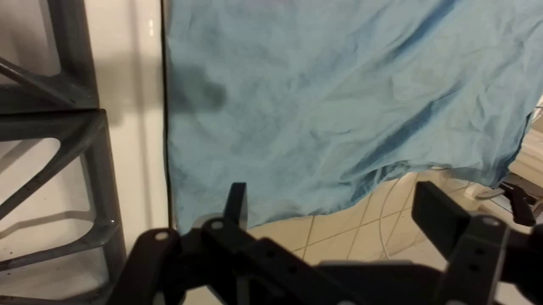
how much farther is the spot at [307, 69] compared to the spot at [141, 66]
6.5 centimeters
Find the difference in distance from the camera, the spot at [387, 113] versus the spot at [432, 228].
25.5 centimeters
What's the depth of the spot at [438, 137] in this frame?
45.2 centimeters
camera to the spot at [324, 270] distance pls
9.2 centimeters
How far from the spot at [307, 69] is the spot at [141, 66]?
14.7 centimeters
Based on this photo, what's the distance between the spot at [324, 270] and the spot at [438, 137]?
42.7 centimeters
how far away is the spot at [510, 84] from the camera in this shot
48.5 centimeters
